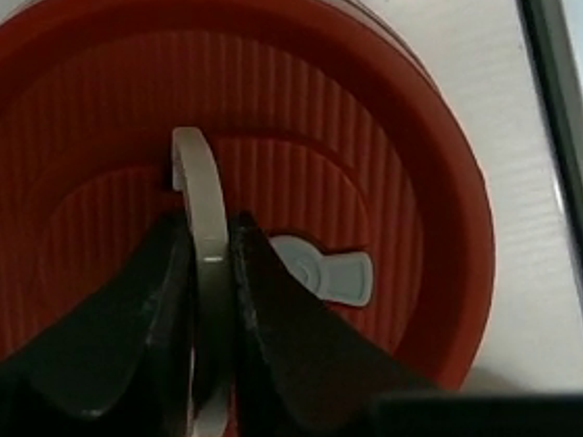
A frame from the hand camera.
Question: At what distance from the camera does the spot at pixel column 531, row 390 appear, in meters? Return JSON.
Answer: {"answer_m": 0.239}

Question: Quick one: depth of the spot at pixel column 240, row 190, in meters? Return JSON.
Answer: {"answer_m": 0.149}

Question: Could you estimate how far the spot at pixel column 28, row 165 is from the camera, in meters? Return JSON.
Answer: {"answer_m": 0.148}

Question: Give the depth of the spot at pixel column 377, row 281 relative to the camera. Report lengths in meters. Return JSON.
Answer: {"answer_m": 0.158}

